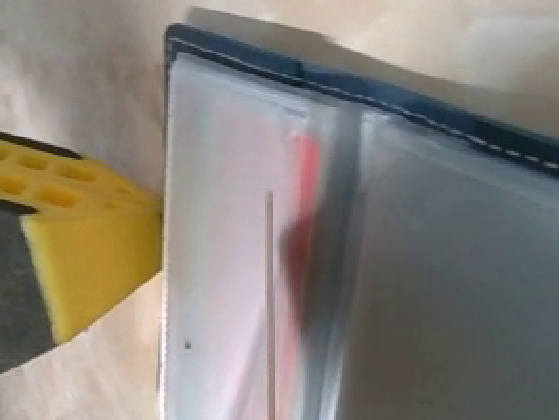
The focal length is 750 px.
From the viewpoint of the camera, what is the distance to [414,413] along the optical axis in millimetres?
118

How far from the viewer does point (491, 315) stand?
104 mm

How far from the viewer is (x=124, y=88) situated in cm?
22.4

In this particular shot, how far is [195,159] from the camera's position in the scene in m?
0.17

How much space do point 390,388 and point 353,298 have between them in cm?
1.7

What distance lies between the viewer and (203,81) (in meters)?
0.16

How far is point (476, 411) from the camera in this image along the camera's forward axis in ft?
0.35

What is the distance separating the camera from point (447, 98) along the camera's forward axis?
0.382 ft

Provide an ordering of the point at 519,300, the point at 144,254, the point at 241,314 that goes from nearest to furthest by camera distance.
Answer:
1. the point at 519,300
2. the point at 241,314
3. the point at 144,254

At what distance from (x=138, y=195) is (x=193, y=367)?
0.05 metres

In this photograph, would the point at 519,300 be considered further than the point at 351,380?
No

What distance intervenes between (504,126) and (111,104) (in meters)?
0.15

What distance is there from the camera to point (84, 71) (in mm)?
251

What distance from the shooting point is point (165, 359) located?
0.613 feet

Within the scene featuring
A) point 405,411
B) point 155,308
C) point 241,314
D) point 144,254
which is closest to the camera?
point 405,411

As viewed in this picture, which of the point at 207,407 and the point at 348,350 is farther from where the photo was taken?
the point at 207,407

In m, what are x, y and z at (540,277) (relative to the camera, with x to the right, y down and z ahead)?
(0.034, 0.009, 0.097)

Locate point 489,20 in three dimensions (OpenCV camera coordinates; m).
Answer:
(0.029, -0.026, 0.109)

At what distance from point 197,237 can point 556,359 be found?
0.303 ft

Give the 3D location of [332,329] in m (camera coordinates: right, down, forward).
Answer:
(0.010, 0.022, 0.136)

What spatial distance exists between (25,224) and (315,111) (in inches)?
2.92

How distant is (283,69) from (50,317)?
0.08m

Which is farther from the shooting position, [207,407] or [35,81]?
[35,81]
